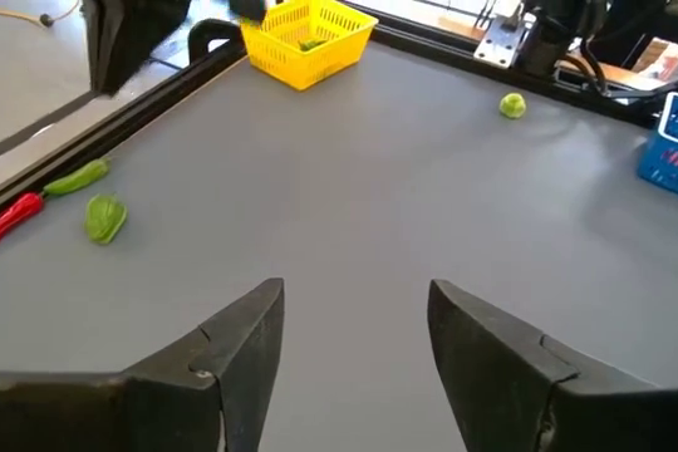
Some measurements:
Relative to the gripper, how far over to the left or right is the red chili (m)?
0.242 meters to the left.
Do we move right or left to line up with the green vegetable at pixel column 104, row 219?
Left.
